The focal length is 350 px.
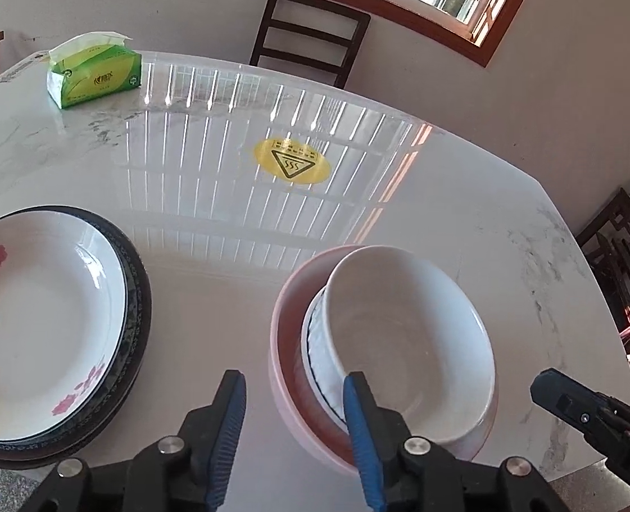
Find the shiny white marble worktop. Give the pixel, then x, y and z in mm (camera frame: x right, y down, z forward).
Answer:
(209, 191), at (-103, -65, 328)

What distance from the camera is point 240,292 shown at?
26.5cm

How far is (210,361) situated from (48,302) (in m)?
0.126

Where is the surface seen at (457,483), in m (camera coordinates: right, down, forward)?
(0.032, 0.049, 0.059)

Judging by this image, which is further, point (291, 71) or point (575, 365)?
point (291, 71)

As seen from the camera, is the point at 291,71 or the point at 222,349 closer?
the point at 222,349

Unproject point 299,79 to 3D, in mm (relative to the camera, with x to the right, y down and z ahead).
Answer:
(-26, -347, 615)

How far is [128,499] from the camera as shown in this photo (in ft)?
0.160

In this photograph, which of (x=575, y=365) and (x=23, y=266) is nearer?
(x=23, y=266)

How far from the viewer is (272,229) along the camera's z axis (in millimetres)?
321

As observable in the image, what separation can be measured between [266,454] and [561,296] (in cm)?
50.3

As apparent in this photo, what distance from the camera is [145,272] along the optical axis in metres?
0.215

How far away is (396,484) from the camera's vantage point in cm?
6.5

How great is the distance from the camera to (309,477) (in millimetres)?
190

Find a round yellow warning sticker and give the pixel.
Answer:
(294, 168)

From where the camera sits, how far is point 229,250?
0.947 ft

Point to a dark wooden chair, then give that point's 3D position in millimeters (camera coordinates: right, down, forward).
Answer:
(311,36), at (-1, -744, 1000)

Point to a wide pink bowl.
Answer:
(285, 332)

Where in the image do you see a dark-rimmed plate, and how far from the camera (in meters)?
(136, 292), 0.199 meters

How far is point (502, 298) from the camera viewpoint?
1.247 ft

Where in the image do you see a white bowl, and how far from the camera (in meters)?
(406, 344), 0.203 meters

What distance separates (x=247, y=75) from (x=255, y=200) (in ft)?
1.180

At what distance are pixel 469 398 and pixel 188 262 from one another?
0.226 m
